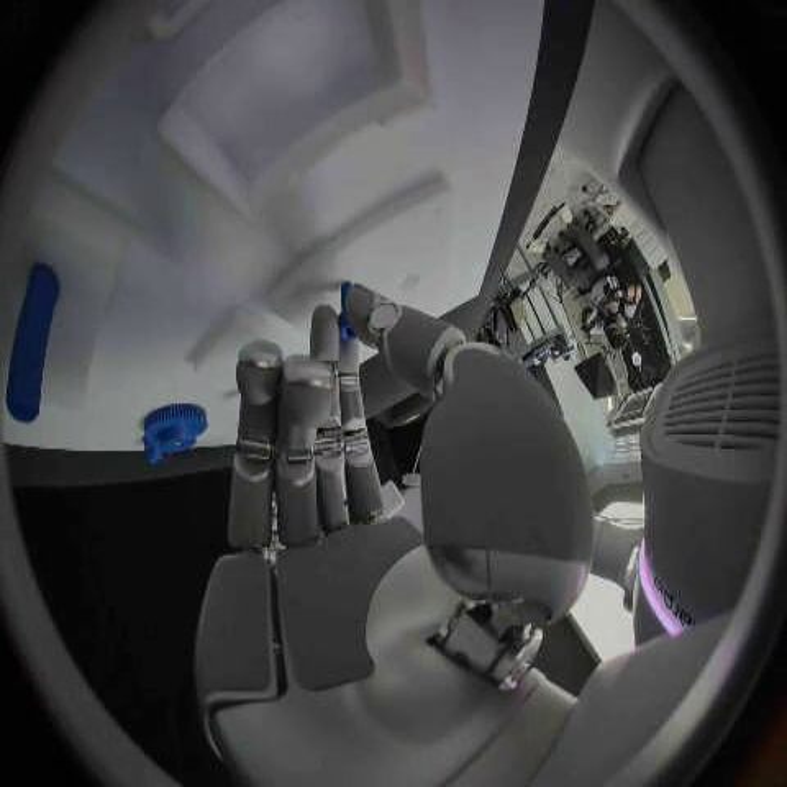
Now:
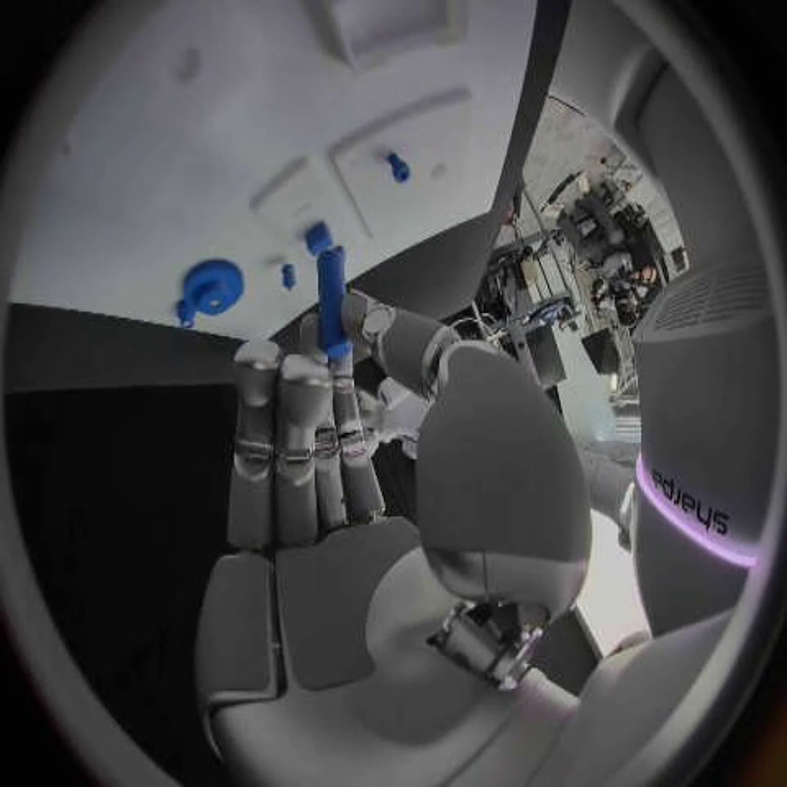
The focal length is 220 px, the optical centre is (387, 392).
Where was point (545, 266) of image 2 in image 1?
[534, 303]
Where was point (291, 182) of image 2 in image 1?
[231, 327]
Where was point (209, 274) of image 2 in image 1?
[165, 417]
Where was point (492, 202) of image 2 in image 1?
[480, 288]
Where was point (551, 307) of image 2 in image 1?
[544, 346]
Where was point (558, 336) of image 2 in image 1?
[551, 373]
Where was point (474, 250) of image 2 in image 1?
[462, 328]
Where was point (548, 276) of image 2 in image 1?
[538, 312]
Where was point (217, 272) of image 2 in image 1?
[174, 415]
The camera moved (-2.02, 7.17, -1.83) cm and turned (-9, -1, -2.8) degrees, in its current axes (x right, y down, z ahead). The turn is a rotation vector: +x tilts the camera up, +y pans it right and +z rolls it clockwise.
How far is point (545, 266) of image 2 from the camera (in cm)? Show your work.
In image 1: (534, 303)
Lens distortion: too large to triangulate
Estimated depth ≈ 215.3 cm
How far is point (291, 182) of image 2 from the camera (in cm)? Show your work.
In image 1: (231, 327)
Lens distortion: too large to triangulate
Estimated depth ≈ 12.6 cm
